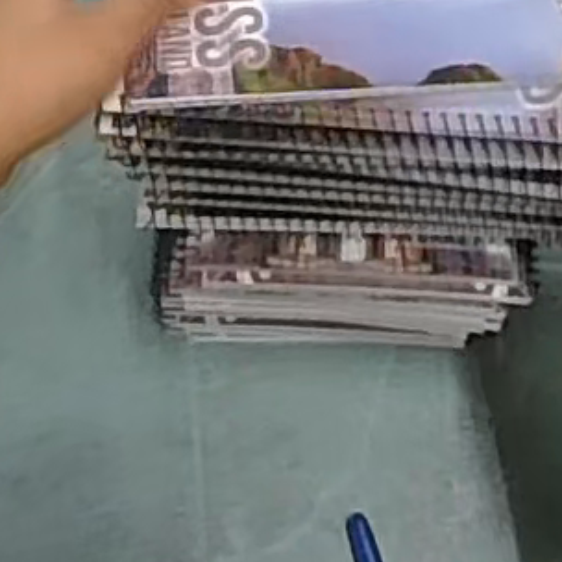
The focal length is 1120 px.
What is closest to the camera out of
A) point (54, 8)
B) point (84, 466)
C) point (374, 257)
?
point (54, 8)

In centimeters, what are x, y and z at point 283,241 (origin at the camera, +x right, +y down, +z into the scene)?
(0.1, -1.8, 49.3)

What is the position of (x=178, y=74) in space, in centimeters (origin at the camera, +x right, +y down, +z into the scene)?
(-3.6, -7.2, 38.9)

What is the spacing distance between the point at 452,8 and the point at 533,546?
309 millimetres

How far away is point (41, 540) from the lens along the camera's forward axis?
0.57 m

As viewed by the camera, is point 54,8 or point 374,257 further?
point 374,257

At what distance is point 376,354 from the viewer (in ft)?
2.00

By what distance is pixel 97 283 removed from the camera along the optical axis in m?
0.62

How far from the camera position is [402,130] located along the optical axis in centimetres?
39.9

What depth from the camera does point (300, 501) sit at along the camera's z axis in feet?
1.93

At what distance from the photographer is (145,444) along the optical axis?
587 millimetres

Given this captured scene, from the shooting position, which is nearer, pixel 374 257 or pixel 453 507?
pixel 374 257

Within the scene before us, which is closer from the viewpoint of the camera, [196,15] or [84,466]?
[196,15]

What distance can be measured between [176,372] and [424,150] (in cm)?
23.8

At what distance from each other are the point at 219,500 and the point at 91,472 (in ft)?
0.22

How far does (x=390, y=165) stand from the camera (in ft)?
1.37

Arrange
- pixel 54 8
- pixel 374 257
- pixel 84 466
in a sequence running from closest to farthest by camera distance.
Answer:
pixel 54 8 < pixel 374 257 < pixel 84 466

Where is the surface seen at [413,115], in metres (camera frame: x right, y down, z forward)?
(0.047, -0.059, 0.395)

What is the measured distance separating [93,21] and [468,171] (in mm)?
148

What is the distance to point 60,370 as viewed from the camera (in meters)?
0.60

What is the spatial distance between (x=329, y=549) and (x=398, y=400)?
0.285ft

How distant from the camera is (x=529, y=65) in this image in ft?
1.31

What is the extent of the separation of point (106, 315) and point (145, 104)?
9.45 inches
